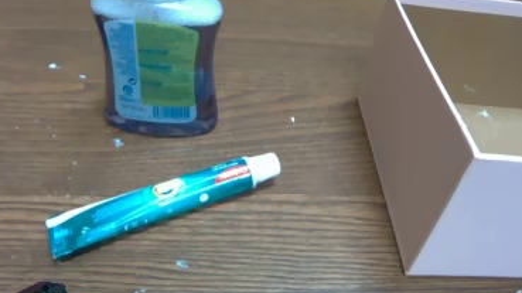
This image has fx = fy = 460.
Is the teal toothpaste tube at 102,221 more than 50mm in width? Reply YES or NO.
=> NO
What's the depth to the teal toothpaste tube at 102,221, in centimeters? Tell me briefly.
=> The distance between the lens and the teal toothpaste tube at 102,221 is 26.6cm.
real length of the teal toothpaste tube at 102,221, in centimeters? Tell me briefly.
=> The physical length of the teal toothpaste tube at 102,221 comes to roughly 14.5cm.
